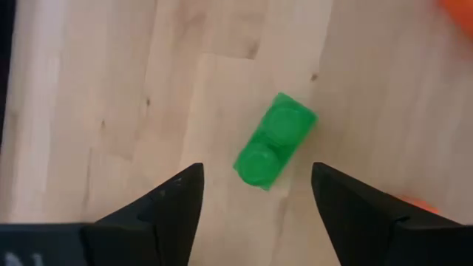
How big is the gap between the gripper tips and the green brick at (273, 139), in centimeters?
It's 3.7 cm.

